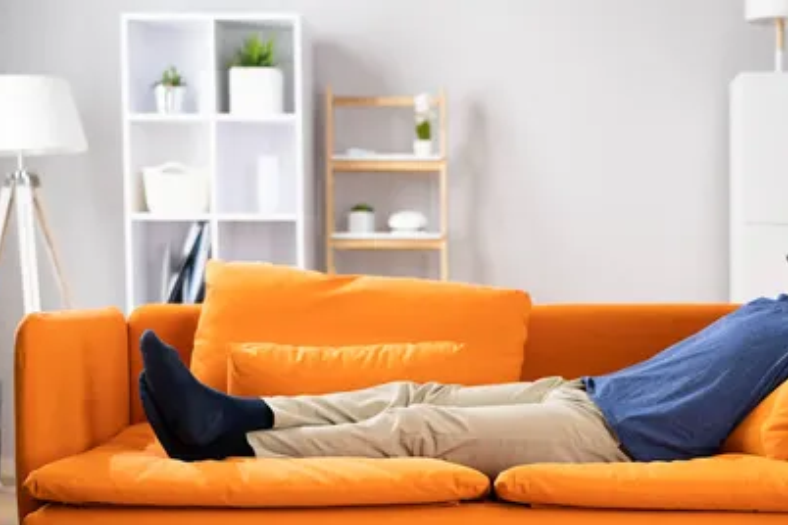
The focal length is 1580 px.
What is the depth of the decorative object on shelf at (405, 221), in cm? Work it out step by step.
Edge pixels: (387, 221), (428, 221)
Real span ≈ 15.1 cm
Span in the image = 428 − 387 = 41 px
Depth = focal length × real span ÷ span in the image = 1580 × 15.1 ÷ 41 = 581.9 cm
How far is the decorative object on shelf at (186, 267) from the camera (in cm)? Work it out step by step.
Edge pixels: (196, 222), (182, 304)
Real span ≈ 30.0 cm
Span in the image = √((196 − 182)² + (304 − 222)²) = 83 px
Depth = focal length × real span ÷ span in the image = 1580 × 30.0 ÷ 83 = 571.1 cm
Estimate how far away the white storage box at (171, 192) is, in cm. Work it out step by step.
Edge pixels: (143, 189), (209, 190)
Real span ≈ 24.0 cm
Span in the image = √((209 − 143)² + (190 − 189)²) = 66 px
Depth = focal length × real span ÷ span in the image = 1580 × 24.0 ÷ 66 = 574.5 cm
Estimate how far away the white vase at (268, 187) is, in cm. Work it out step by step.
Edge pixels: (268, 153), (267, 213)
Real span ≈ 22.0 cm
Span in the image = √((268 − 267)² + (213 − 153)²) = 60 px
Depth = focal length × real span ÷ span in the image = 1580 × 22.0 ÷ 60 = 579.3 cm
